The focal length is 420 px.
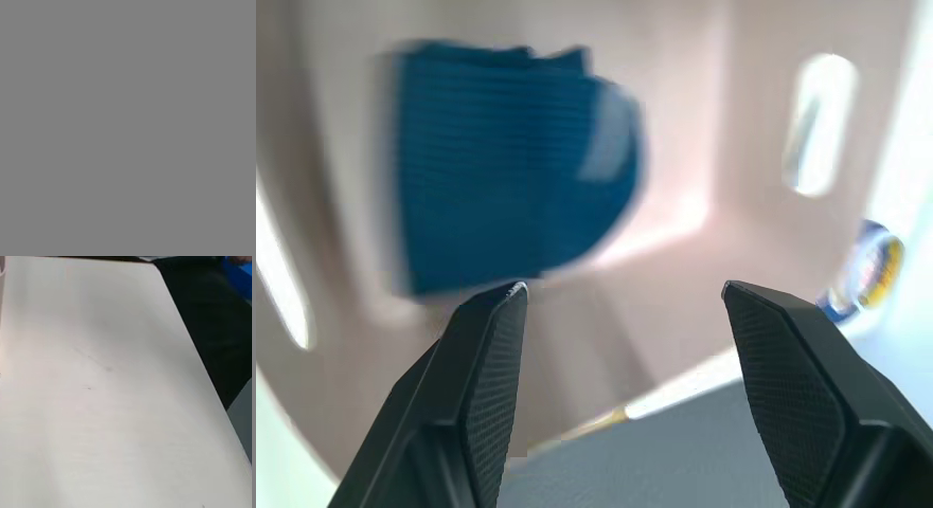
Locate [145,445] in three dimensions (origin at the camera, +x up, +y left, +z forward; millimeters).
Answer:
(-50, -15, 343)

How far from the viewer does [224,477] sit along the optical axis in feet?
1.077

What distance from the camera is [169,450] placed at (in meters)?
0.341

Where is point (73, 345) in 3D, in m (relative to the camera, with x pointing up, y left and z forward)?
(0.037, 0.054, 0.431)

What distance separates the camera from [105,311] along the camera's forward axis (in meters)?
0.493

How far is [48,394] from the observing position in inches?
14.62

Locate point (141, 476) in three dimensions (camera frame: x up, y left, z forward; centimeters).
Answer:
(-6.9, -1.2, 31.9)

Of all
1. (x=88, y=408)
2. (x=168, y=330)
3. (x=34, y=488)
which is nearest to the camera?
(x=34, y=488)

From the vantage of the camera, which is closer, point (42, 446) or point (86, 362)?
point (42, 446)

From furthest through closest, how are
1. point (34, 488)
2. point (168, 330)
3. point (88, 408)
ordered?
point (168, 330), point (88, 408), point (34, 488)

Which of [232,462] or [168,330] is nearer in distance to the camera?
[232,462]

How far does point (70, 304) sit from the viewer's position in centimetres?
49.3

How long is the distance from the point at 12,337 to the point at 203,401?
0.656 feet

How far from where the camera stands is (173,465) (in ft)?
1.083

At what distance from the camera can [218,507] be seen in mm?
307

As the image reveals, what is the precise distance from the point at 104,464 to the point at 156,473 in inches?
1.53

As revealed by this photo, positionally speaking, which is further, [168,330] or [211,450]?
[168,330]

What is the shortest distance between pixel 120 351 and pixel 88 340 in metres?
0.038

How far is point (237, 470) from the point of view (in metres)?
0.335

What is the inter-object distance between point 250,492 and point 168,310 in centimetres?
26.0

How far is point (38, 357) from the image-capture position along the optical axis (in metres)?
0.410

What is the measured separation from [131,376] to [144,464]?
0.105 meters

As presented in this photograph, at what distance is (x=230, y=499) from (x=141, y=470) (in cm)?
6.6
